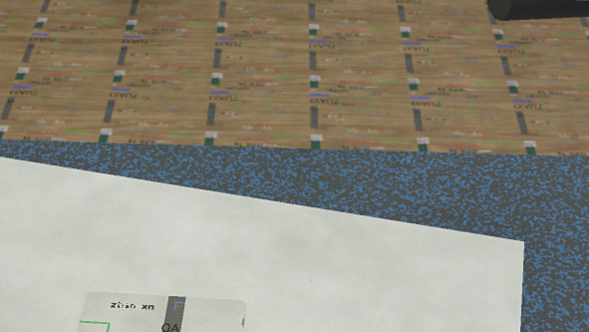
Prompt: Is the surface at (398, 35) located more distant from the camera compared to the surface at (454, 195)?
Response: Yes

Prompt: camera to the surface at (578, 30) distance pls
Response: 2485 mm or so.

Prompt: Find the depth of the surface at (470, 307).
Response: That's 553 mm.

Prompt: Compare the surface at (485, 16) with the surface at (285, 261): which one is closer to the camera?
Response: That's the surface at (285, 261).

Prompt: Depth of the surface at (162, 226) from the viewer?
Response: 592 mm from the camera.

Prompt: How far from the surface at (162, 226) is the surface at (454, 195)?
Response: approx 176 mm

